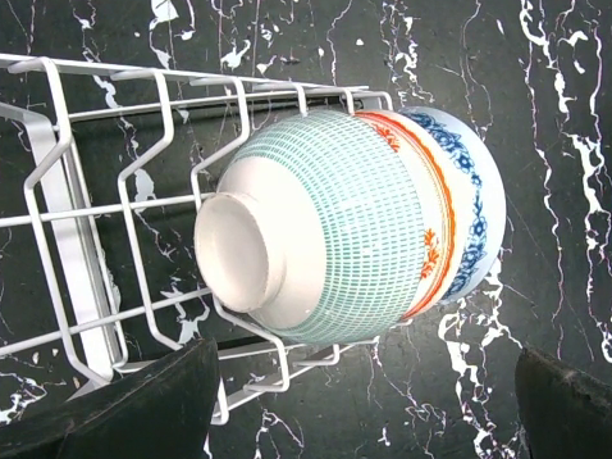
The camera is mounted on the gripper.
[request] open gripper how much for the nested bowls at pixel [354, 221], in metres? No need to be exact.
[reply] About 0.10 metres
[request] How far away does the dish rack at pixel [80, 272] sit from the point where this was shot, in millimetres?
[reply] About 297 millimetres
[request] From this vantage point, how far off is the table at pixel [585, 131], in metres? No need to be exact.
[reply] About 0.38 metres
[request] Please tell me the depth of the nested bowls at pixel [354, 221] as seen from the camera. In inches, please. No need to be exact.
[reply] About 8 inches
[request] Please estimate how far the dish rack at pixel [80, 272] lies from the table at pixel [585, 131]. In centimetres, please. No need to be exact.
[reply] About 36 centimetres
